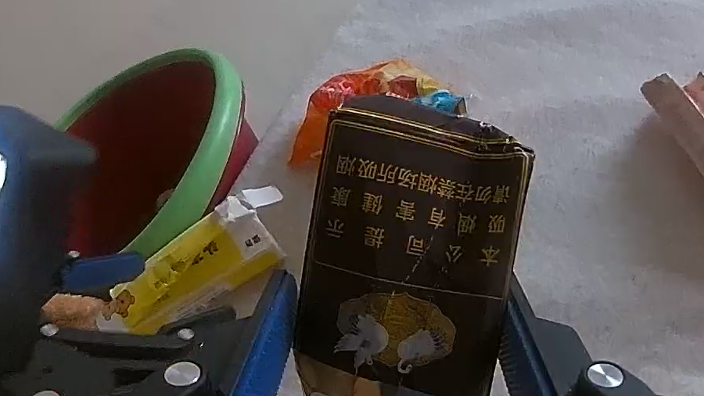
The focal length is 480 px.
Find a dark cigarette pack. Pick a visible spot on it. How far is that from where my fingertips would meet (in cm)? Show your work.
Where the fingertips would meet: pixel (393, 298), depth ≈ 12.9 cm
Dark cigarette pack: pixel (414, 249), depth ≈ 10.5 cm
Ahead = object depth − fingertip depth = 10.5 − 12.9 = -2.4 cm
Right of the fingertips ≈ 0.4 cm
Down from the fingertips ≈ -1.8 cm
Straight-line distance = √(ahead² + right² + down²) = √((-2.4)² + 0.4² + (-1.8)²) = 3.0 cm
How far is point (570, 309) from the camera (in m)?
0.229
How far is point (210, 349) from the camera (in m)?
0.084
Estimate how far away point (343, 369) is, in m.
0.105
